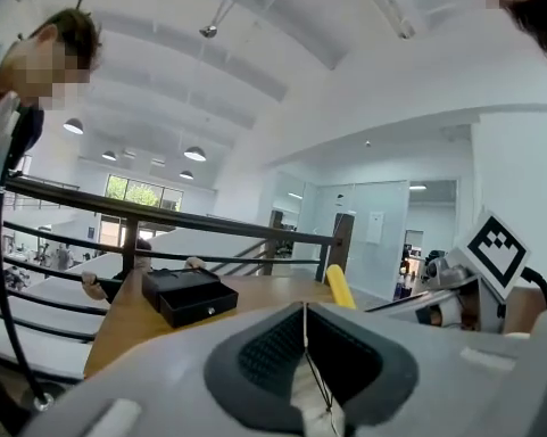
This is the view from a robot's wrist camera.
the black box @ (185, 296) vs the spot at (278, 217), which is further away spot at (278, 217)
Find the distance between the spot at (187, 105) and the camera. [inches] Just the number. 139.2
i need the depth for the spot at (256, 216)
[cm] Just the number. 354.2
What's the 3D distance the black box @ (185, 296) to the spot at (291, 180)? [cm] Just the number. 395.6
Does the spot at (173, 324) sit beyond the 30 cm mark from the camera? Yes.
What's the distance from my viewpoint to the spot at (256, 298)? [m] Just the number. 0.661
